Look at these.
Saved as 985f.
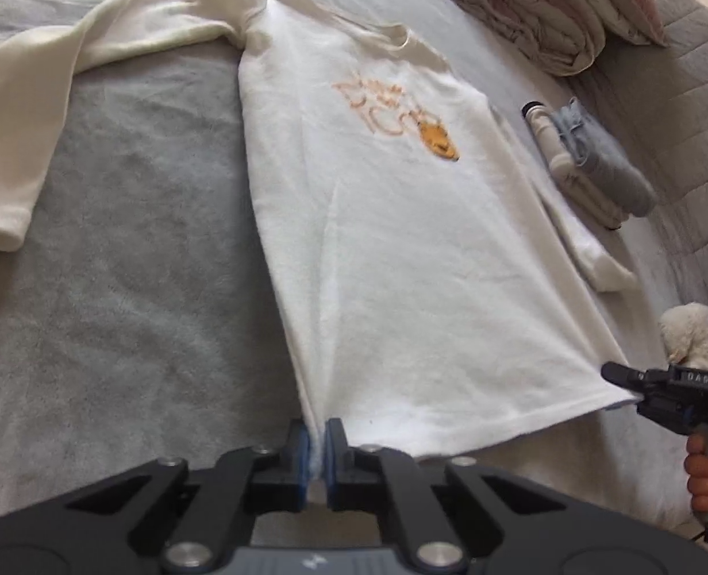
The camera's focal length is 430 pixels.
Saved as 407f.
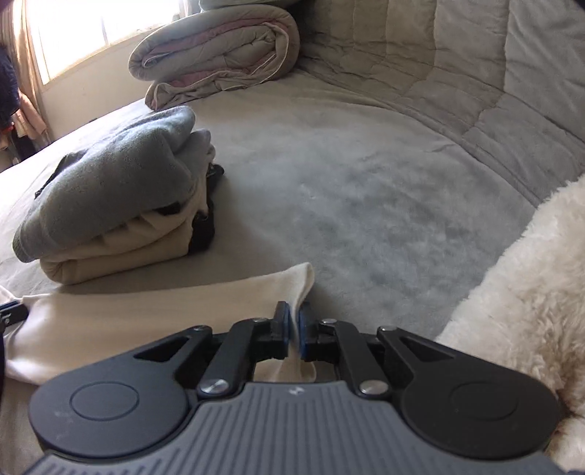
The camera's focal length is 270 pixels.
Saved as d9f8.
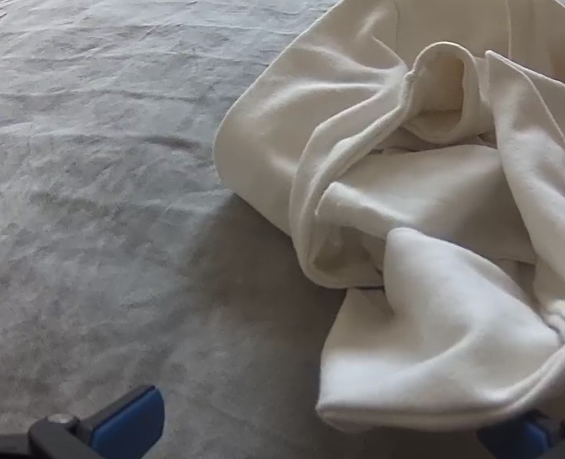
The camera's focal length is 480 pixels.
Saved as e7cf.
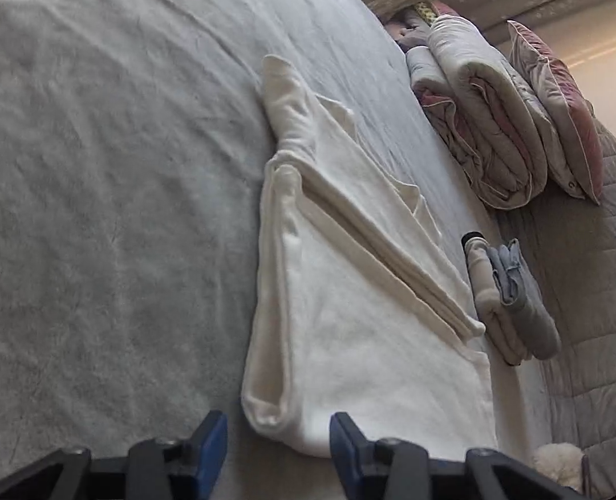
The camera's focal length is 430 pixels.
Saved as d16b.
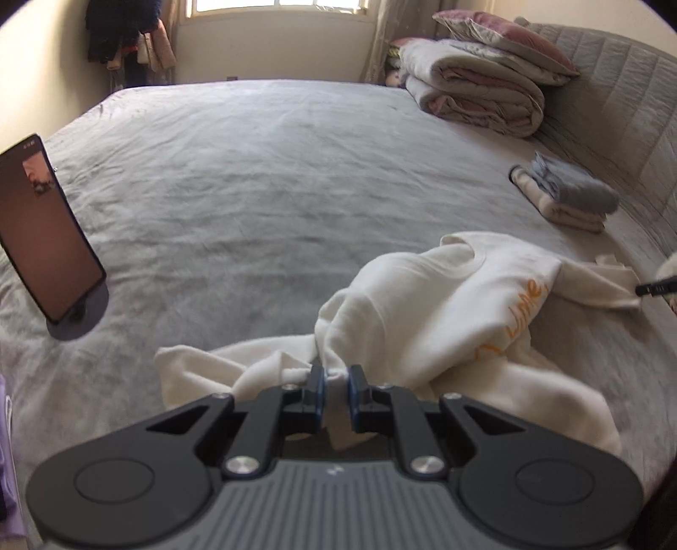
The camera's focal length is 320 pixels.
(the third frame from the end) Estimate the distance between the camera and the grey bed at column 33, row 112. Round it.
35 cm
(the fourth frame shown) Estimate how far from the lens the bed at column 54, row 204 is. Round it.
13 cm
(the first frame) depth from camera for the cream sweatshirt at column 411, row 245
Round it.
28 cm
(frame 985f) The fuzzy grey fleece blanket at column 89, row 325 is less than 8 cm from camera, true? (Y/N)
N
